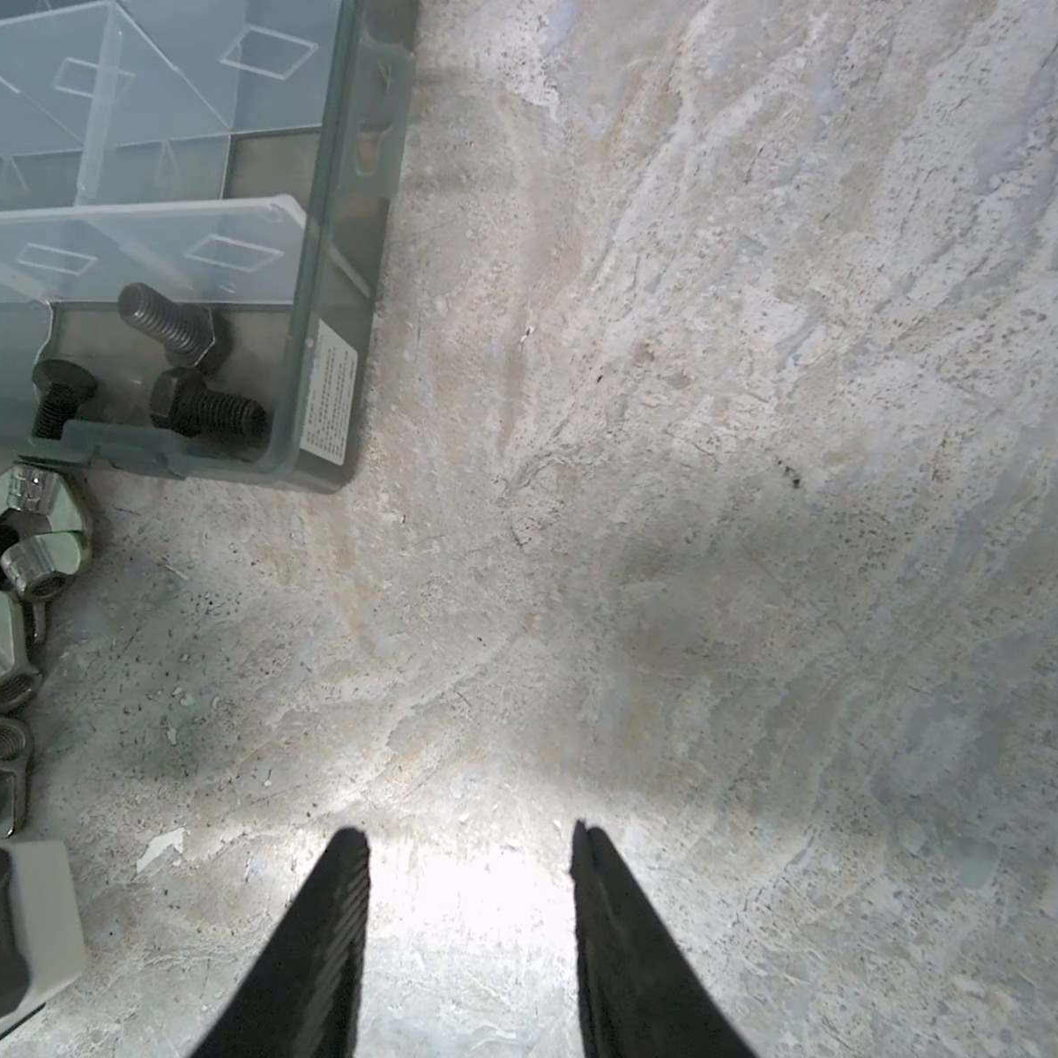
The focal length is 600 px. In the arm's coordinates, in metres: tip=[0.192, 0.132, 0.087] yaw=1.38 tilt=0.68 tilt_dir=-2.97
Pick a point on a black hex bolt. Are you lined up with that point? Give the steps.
Black hex bolt: pixel (185, 328)
Spot straight below the gripper: (536, 753)
Error right in the image ~ -0.115 m
Error up in the image ~ 0.130 m
Image right, in the arm's axes = (cos(yaw), sin(yaw)) = (cos(1.38), sin(1.38)) = (0.190, 0.982)
Image up, in the arm's axes = (-sin(yaw), cos(yaw)) = (-0.982, 0.190)
Move = error right * image right + error up * image up = -0.115 * (0.190, 0.982) + 0.130 * (-0.982, 0.190) = (-0.150, -0.088) m
Goal = tip + move = (0.192, 0.132) + (-0.150, -0.088) = (0.042, 0.044) m
Length of the move = sqrt((-0.150)**2 + (-0.088)**2) = 0.174 m
Lined up (within 0.02 m)? 0.174 >= 0.02, so no
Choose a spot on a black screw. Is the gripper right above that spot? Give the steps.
Black screw: pixel (67, 383)
Spot straight below the gripper: (536, 753)
Error right in the image ~ -0.164 m
Error up in the image ~ 0.116 m
Image right, in the arm's axes = (cos(yaw), sin(yaw)) = (cos(1.38), sin(1.38)) = (0.190, 0.982)
Image up, in the arm's axes = (-sin(yaw), cos(yaw)) = (-0.982, 0.190)
Move = error right * image right + error up * image up = -0.164 * (0.190, 0.982) + 0.116 * (-0.982, 0.190) = (-0.145, -0.139) m
Goal = tip + move = (0.192, 0.132) + (-0.145, -0.139) = (0.047, -0.007) m
Length of the move = sqrt((-0.145)**2 + (-0.139)**2) = 0.201 m
Lined up (within 0.02 m)? 0.201 >= 0.02, so no
